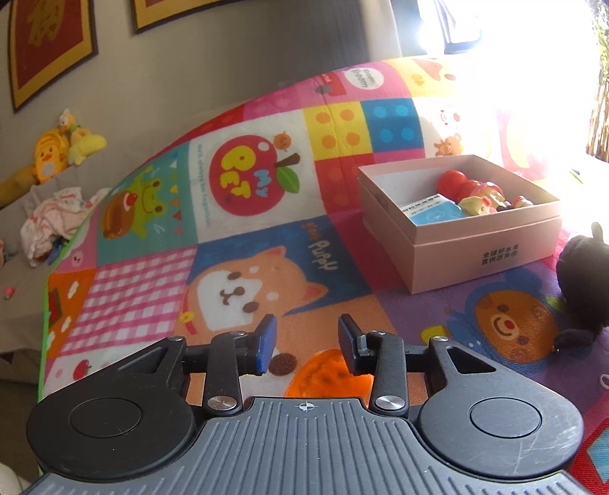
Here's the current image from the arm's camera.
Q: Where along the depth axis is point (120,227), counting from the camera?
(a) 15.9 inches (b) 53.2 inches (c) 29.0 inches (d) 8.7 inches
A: a
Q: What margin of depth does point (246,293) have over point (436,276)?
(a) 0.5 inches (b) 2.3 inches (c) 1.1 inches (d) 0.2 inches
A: b
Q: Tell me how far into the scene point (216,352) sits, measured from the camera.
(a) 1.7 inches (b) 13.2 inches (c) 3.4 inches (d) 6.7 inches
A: c
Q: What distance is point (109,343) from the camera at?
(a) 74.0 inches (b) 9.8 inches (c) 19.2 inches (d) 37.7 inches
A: b
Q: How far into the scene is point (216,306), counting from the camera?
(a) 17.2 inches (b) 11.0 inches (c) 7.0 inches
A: b
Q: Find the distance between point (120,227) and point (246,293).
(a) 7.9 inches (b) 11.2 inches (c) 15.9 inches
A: b
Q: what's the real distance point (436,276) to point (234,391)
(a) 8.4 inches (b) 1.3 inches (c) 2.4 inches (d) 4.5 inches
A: a
